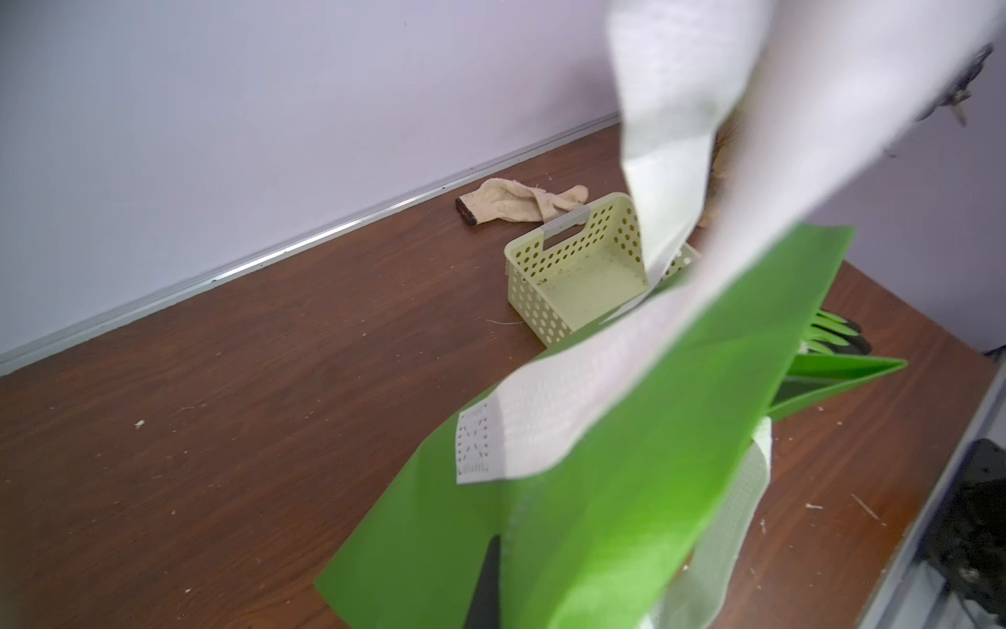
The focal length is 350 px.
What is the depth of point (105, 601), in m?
0.297
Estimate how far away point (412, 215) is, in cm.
56.0
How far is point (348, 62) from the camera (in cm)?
41.9
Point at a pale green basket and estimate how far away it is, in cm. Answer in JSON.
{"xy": [571, 280], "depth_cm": 51.2}
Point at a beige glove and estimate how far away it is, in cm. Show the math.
Position in the image: (504, 199)
Edge pixels: (455, 203), (587, 196)
Span in pixels = √((587 − 455)² + (203 − 196)²) = 132 px
True span ≈ 21.7 cm
Distance = focal length × true span ÷ span in pixels = 350 × 21.7 ÷ 132 = 57.5 cm
